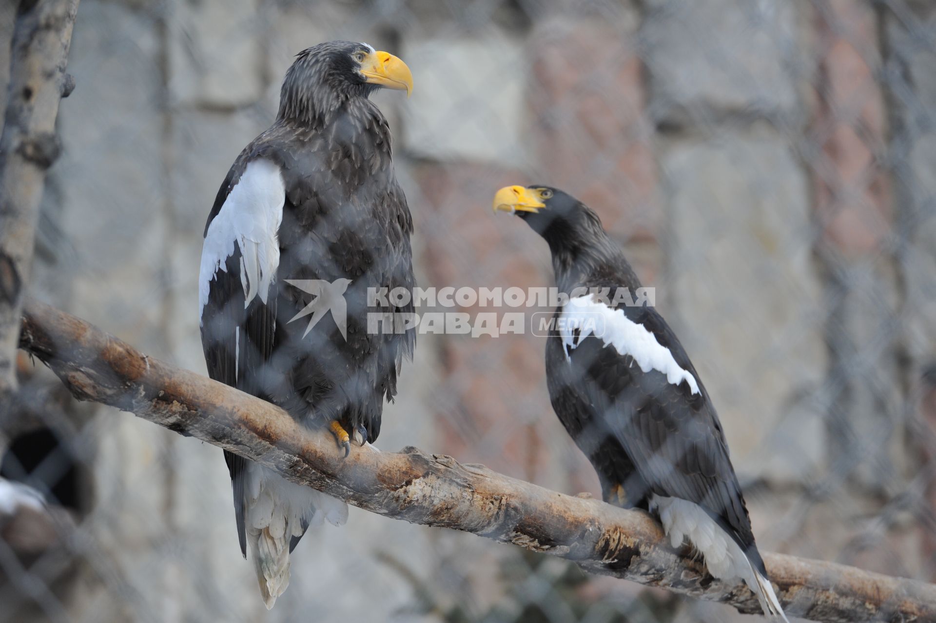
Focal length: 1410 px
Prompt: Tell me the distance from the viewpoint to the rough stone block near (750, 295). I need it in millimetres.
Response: 2530 millimetres.

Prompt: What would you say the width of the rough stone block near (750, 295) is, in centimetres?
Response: 27.9 centimetres.

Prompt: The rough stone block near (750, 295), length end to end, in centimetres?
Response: 62.0 centimetres.

